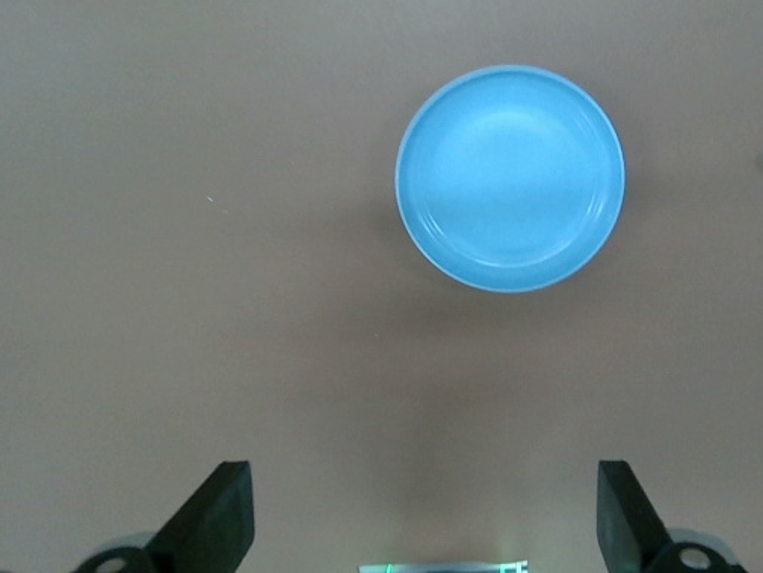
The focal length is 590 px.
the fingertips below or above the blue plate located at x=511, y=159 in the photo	below
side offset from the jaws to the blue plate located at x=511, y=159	52 mm to the right
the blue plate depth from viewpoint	520 mm
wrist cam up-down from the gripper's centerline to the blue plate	113 mm up
